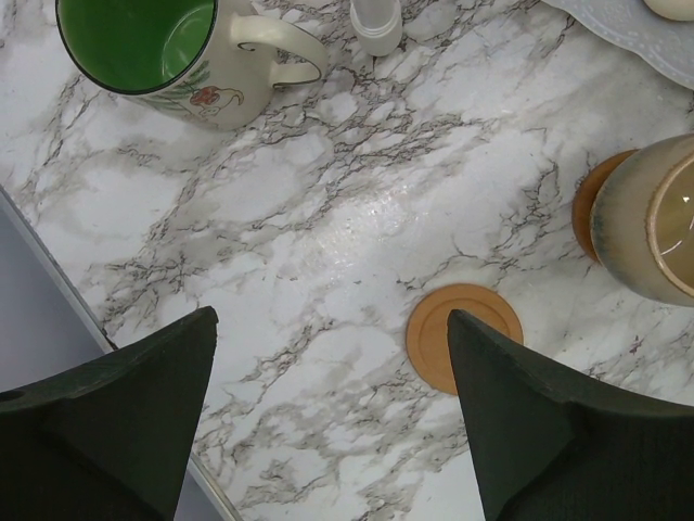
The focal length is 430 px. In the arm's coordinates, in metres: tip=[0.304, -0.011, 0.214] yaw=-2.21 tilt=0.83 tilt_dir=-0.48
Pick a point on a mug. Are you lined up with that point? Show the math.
Mug: pixel (196, 60)
Spot straight below the gripper: (384, 276)
Error right in the picture ≈ -0.094 m
Error up in the picture ≈ 0.130 m
Picture right, in the arm's axes = (cos(yaw), sin(yaw)) = (cos(-2.21), sin(-2.21)) = (-0.597, -0.803)
Picture up, in the arm's axes = (-sin(yaw), cos(yaw)) = (0.803, -0.597)
Move = error right × picture right + error up × picture up = -0.094 × (-0.597, -0.803) + 0.130 × (0.803, -0.597) = (0.161, -0.002) m
Target = tip + move = (0.304, -0.011) + (0.161, -0.002) = (0.465, -0.013) m
Distance to move = √(0.161² + (-0.002)²) = 0.161 m
Lined up (within 0.02 m)? 0.161 ≥ 0.02, so no
